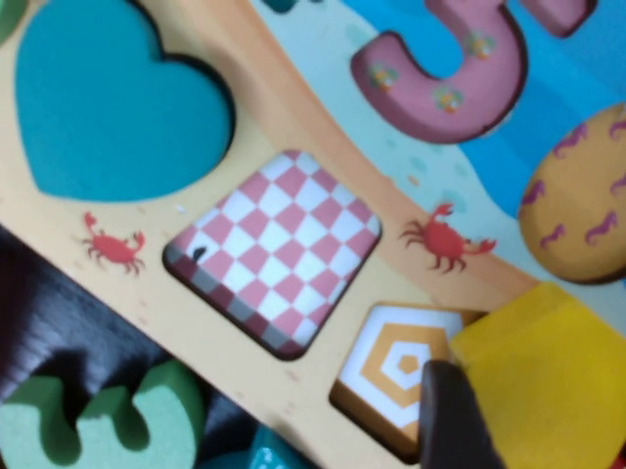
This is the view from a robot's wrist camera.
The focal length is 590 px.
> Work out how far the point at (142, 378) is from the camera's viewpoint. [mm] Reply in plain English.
The point at (142, 378) has a depth from the camera of 116 mm.
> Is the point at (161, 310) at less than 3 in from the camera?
no
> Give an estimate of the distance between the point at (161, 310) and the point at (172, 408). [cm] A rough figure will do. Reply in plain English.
The distance separating the point at (161, 310) and the point at (172, 408) is roughly 2 cm.
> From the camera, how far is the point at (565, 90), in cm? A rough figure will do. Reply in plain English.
The range from the camera to the point at (565, 90) is 9 cm.
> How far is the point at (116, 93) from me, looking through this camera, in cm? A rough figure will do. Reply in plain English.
Relative to the camera, the point at (116, 93) sits at a depth of 9 cm.
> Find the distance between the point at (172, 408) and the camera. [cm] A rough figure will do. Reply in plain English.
From the viewpoint of this photo, the point at (172, 408) is 11 cm away.
